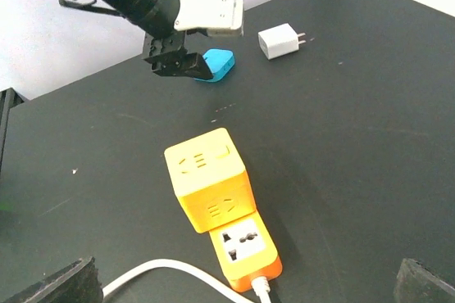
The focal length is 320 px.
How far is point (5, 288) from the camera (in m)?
0.335
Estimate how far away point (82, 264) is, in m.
0.087
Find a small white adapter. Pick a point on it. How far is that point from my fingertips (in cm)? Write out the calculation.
Where the fingertips would meet: pixel (248, 277), depth ≈ 9.6 cm
Small white adapter: pixel (279, 41), depth ≈ 49.1 cm
Ahead = object depth − fingertip depth = 49.1 − 9.6 = 39.5 cm
Right of the fingertips ≈ 6.0 cm
Down from the fingertips ≈ -22.4 cm
Straight-line distance = √(ahead² + right² + down²) = √(39.5² + 6.0² + (-22.4)²) = 45.8 cm
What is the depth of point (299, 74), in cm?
47.0
